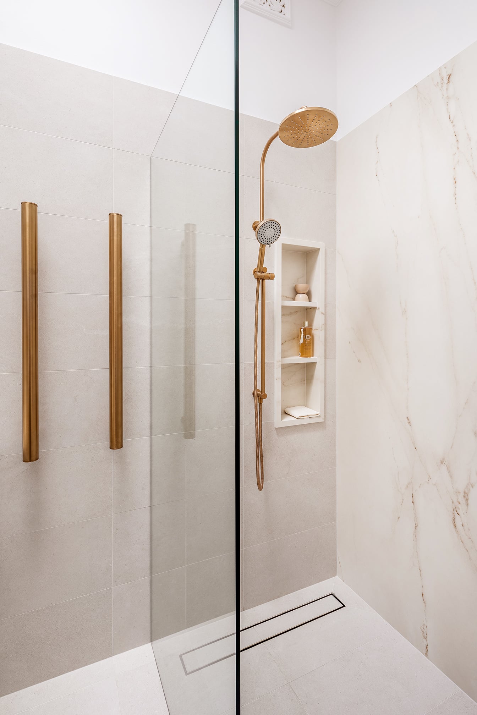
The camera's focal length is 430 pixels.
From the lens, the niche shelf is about six feet away.
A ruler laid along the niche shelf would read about three feet.
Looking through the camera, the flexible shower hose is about five feet away.
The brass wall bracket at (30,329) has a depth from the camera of four feet.
